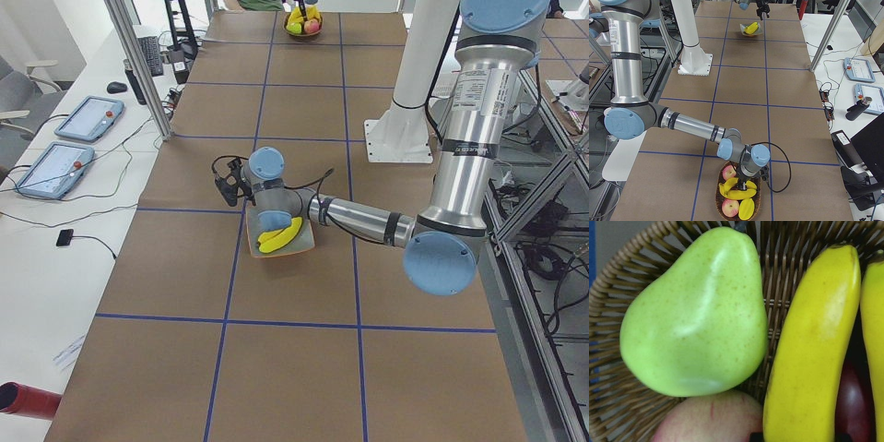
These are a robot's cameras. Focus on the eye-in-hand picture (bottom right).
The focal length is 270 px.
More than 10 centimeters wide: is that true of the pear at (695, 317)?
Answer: No
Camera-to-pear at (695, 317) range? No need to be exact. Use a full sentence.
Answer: From the viewpoint of this photo, the pear at (695, 317) is 13 centimeters away.
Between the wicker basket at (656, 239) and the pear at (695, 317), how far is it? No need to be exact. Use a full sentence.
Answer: The 3D distance between the pear at (695, 317) and the wicker basket at (656, 239) comes to 5 centimeters.
